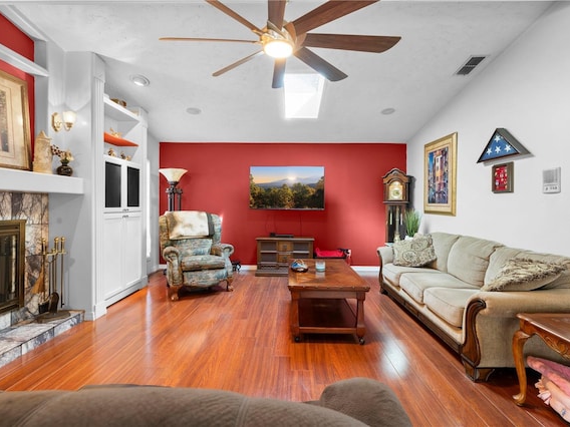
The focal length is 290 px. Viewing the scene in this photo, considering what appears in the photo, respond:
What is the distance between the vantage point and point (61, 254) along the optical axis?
293 centimetres

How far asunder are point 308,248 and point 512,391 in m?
3.41

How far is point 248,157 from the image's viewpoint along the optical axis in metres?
5.49

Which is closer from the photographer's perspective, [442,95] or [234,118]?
[442,95]

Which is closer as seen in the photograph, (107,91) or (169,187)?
(107,91)

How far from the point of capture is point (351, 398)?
25.7 inches

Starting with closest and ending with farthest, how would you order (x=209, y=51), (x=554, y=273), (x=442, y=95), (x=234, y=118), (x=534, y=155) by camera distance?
(x=554, y=273)
(x=534, y=155)
(x=209, y=51)
(x=442, y=95)
(x=234, y=118)

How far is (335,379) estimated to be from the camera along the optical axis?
6.67 feet

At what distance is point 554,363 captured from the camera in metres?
2.00

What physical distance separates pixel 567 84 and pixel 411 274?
2.19 metres

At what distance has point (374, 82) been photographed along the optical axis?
3724 mm

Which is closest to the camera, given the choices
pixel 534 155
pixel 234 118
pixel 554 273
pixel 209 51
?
pixel 554 273

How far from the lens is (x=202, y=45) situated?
3109mm

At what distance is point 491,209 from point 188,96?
4.15 metres

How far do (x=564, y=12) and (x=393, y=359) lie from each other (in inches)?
126

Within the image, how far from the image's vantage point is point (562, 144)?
2.42 metres

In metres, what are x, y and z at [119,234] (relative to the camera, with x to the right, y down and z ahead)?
(-2.13, 0.26, 3.70)

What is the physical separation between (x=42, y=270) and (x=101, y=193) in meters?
0.93

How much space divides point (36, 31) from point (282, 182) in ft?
12.0

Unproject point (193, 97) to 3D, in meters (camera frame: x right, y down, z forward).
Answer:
(-1.31, -1.65, 4.09)

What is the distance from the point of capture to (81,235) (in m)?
3.01

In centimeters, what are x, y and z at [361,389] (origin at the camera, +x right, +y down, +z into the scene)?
(18, 41, 67)

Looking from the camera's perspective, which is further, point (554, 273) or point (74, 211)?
point (74, 211)
